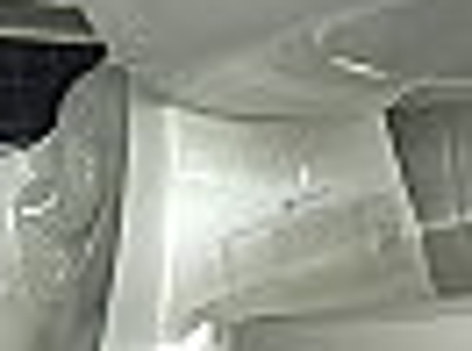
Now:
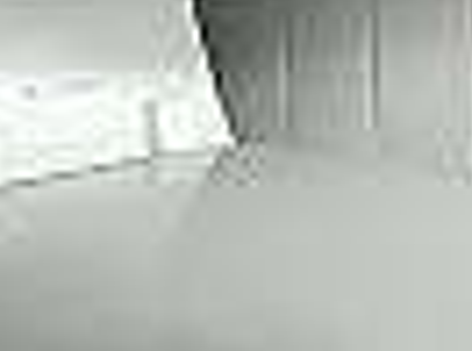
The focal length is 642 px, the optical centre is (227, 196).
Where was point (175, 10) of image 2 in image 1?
[373, 122]
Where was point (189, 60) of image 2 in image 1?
[386, 161]
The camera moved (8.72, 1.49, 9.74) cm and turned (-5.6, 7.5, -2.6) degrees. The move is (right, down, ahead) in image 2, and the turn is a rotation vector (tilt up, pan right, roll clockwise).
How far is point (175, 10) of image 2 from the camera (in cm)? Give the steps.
In image 1: (373, 122)
Lens distortion: small
Without the rotation = (373, 122) rotated by (5.6, -7.5, 2.6) degrees = (293, 65)
Shift in x = 293 - 175 = 118 px
Pixels from centre = 293 - 227 = 66 px
Depth = (focal length * move right - pixels from centre * move ahead) / shift = (642 * 8.72 - 66 * 9.74) / 118 = (5598.24 - 642.84) / 118 = 4955.4 / 118 = 42.0 cm
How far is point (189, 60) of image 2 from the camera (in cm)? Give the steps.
In image 1: (386, 161)
Lens distortion: small
Without the rotation = (386, 161) rotated by (5.6, -7.5, 2.6) degrees = (303, 104)
Shift in x = 303 - 189 = 114 px
Pixels from centre = 303 - 227 = 76 px
Depth = (focal length * move right - pixels from centre * move ahead) / shift = (642 * 8.72 - 76 * 9.74) / 114 = (5598.24 - 740.24) / 114 = 4858 / 114 = 42.6 cm
